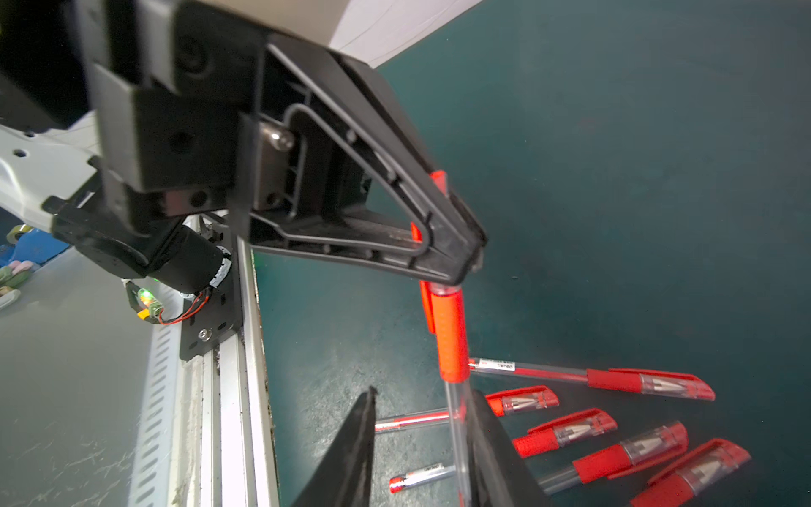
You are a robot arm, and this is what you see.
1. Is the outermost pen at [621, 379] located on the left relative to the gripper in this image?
no
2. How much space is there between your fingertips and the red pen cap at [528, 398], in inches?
roughly 5.4 in
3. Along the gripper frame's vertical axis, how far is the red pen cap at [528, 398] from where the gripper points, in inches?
down 3.5 in
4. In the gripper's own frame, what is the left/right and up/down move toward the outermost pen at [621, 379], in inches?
right 5.4 in, then down 2.7 in
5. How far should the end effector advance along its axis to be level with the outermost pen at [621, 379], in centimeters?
roughly 7.1 cm
